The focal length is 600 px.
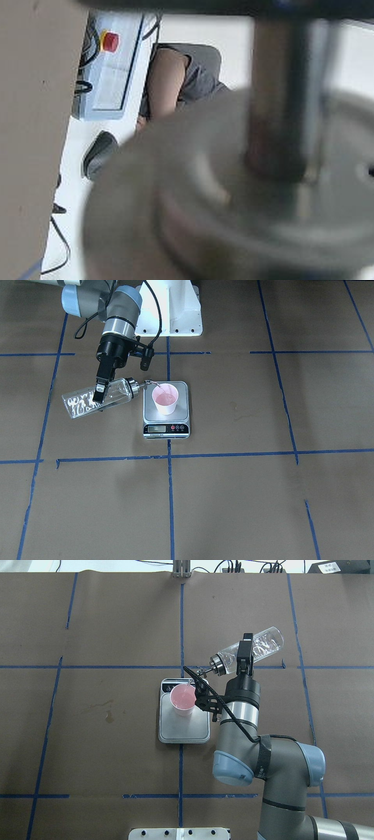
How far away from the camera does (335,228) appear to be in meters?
0.099

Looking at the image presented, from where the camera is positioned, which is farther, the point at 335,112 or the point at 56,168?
the point at 56,168

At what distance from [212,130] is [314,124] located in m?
0.025

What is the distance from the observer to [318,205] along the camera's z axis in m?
0.104

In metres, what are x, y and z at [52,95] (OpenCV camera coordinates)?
(-0.129, -0.043, 0.579)

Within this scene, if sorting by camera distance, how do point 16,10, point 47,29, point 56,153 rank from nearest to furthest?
point 16,10, point 47,29, point 56,153

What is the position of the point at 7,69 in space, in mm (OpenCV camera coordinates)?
(-142, -56, 476)

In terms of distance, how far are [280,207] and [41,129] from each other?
49.6 centimetres

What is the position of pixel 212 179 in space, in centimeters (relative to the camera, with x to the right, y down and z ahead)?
(0.5, 0.7, 11.0)

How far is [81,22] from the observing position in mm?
596

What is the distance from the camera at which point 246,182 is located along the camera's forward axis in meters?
0.109

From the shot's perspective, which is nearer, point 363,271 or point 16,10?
point 363,271

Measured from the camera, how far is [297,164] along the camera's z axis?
106 millimetres

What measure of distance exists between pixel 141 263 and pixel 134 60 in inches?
39.41

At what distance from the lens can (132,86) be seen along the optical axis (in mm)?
1172

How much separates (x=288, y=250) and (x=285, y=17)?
0.036 meters

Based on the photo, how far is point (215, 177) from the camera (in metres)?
0.110

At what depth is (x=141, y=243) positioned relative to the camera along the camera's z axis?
0.109 metres

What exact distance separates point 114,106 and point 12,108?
53.2 centimetres

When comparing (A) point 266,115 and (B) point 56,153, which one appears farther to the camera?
(B) point 56,153

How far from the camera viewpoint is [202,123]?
0.409 feet

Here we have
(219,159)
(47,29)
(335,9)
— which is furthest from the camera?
(47,29)
